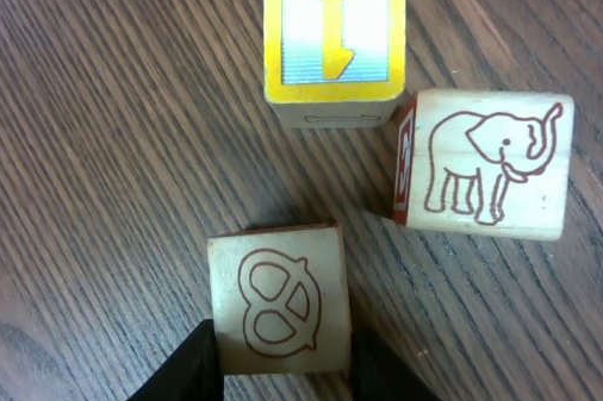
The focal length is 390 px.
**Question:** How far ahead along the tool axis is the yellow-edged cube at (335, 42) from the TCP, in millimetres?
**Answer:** 16

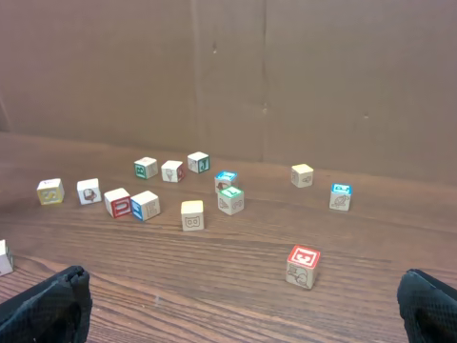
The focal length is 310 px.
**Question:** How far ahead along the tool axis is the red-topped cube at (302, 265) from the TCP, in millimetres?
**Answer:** 183

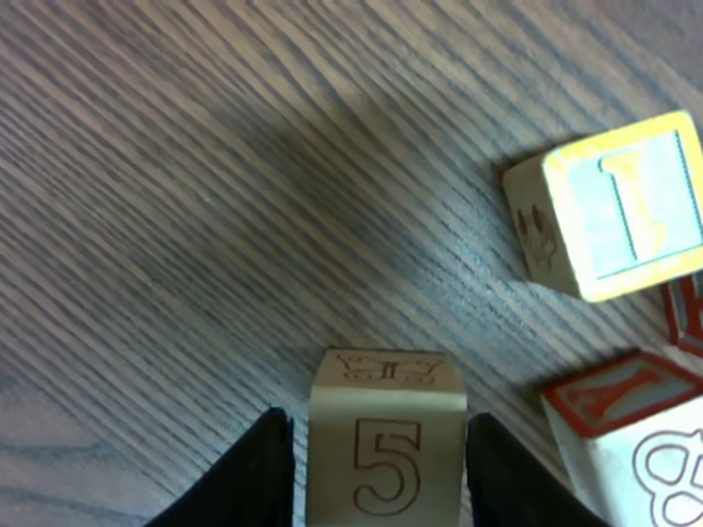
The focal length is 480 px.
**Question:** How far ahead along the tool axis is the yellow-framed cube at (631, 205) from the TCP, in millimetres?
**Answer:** 13

